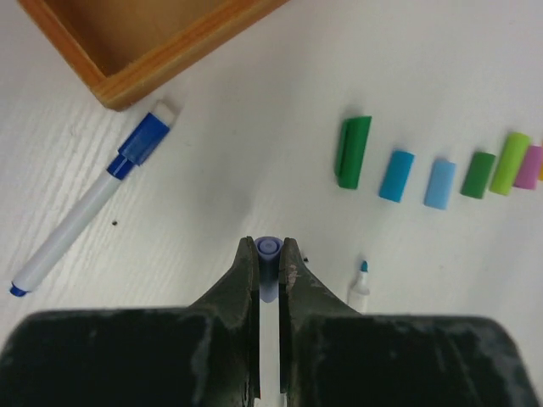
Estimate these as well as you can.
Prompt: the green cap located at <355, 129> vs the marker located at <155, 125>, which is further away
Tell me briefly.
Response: Probably the green cap.

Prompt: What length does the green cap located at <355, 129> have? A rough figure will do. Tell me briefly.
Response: close to 4 cm

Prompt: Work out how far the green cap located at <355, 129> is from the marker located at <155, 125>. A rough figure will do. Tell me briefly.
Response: Roughly 10 cm in a straight line.

